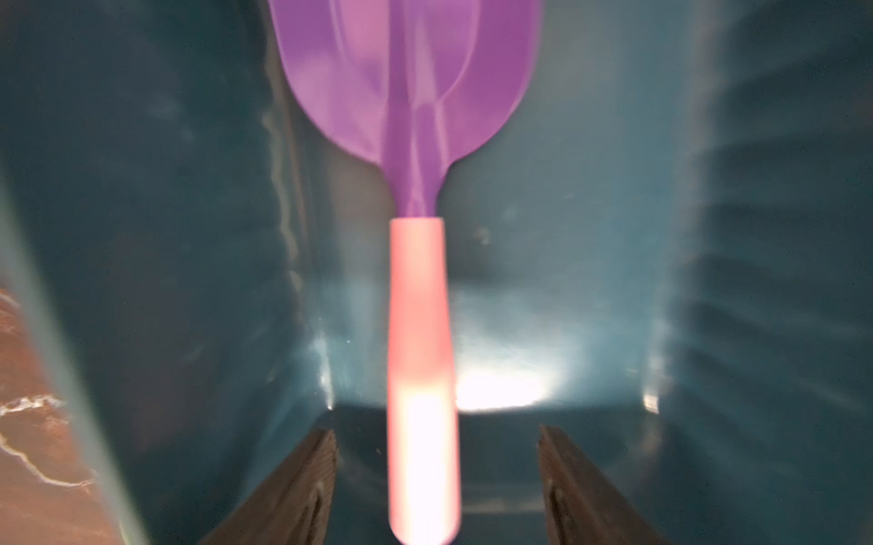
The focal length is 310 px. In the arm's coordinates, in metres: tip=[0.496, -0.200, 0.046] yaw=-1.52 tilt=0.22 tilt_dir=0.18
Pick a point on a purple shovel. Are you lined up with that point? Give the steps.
Purple shovel: at (407, 74)
Going straight down, the gripper lands at: (435, 436)
Offset right in the image ≈ -0.008 m
Offset up in the image ≈ 0.101 m
Image right, in the arm's axes = (cos(yaw), sin(yaw)) = (cos(-1.52), sin(-1.52)) = (0.051, -0.999)
Image up, in the arm's axes = (-sin(yaw), cos(yaw)) = (0.999, 0.051)
Move = offset right × image right + offset up × image up = -0.008 × (0.051, -0.999) + 0.101 × (0.999, 0.051) = (0.100, 0.013) m
New position = tip + move = (0.496, -0.200) + (0.100, 0.013) = (0.596, -0.187) m
Distance to move = √(0.100² + 0.013²) = 0.101 m
Lined up (within 0.02 m)? 0.101 ≥ 0.02, so no
